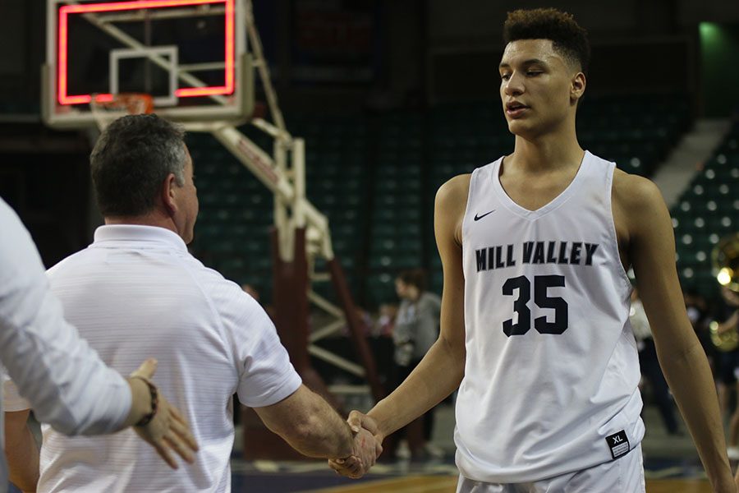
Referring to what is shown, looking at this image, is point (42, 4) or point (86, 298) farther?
point (42, 4)

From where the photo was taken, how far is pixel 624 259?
325 centimetres

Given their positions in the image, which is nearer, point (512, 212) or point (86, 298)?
point (86, 298)

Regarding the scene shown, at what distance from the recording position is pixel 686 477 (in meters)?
9.51

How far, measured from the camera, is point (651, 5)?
2167 centimetres

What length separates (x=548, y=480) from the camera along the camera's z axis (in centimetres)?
307

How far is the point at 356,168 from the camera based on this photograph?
20.8m

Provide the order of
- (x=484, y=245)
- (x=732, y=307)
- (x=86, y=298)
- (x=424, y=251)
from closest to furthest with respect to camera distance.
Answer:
1. (x=86, y=298)
2. (x=484, y=245)
3. (x=732, y=307)
4. (x=424, y=251)

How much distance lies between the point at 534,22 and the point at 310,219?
905 centimetres

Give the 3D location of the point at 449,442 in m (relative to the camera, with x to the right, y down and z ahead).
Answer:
(0.86, 2.10, 12.58)

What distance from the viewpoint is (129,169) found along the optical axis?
2838mm

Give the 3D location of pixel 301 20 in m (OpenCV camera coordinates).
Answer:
(-1.30, -4.33, 22.50)

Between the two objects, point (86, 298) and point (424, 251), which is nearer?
point (86, 298)

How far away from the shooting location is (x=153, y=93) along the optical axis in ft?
36.6

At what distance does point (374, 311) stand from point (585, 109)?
244 inches

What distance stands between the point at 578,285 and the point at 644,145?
683 inches

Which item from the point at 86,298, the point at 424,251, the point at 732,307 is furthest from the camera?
the point at 424,251

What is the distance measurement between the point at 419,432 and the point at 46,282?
32.0 feet

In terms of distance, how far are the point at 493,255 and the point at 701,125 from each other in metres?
19.2

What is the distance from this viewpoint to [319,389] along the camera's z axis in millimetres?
10594

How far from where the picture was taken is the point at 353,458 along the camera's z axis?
3521mm

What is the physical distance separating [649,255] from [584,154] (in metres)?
0.40

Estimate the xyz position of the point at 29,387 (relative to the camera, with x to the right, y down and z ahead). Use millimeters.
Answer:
(-584, 241, 2008)
